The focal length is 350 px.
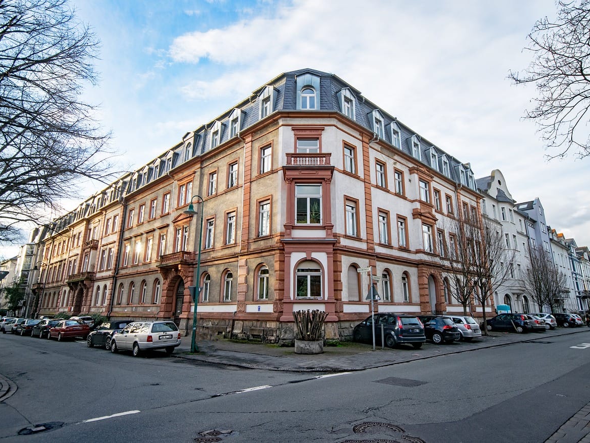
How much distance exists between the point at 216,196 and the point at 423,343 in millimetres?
17060

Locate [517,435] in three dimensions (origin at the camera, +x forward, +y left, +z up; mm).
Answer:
(4943, -3169, -3043)

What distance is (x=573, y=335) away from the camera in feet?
81.1

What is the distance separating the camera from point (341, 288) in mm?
19723

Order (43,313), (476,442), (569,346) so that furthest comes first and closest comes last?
(43,313) → (569,346) → (476,442)

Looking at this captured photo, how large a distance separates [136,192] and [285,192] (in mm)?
22663

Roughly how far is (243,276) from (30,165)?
1368 cm

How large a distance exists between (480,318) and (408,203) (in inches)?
553

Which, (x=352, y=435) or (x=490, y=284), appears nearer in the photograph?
(x=352, y=435)

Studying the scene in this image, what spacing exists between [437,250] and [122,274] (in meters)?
30.3

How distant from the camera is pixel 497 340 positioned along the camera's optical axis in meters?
22.3

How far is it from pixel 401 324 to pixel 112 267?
32.7 meters

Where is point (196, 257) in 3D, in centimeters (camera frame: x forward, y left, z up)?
(2645, 739, -271)

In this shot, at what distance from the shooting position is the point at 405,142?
95.4 ft

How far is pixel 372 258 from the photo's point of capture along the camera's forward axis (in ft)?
73.2

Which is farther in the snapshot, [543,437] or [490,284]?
[490,284]

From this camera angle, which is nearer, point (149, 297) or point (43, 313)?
point (149, 297)

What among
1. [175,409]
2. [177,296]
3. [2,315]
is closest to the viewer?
[175,409]

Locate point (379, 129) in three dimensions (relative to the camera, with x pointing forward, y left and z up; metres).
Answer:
(26.24, -6.39, 6.90)

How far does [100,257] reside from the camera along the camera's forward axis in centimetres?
4126

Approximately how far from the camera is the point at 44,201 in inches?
405

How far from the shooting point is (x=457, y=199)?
33.6m

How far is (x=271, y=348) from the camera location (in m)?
17.3
